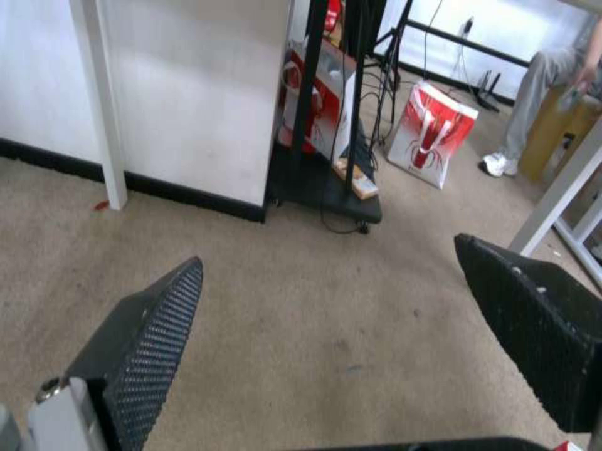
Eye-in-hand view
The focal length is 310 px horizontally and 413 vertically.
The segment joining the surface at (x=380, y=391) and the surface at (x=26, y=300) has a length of 0.822 m.
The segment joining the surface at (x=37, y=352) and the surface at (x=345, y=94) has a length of 0.906 m.
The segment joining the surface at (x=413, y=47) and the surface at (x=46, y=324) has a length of 2.825 m.
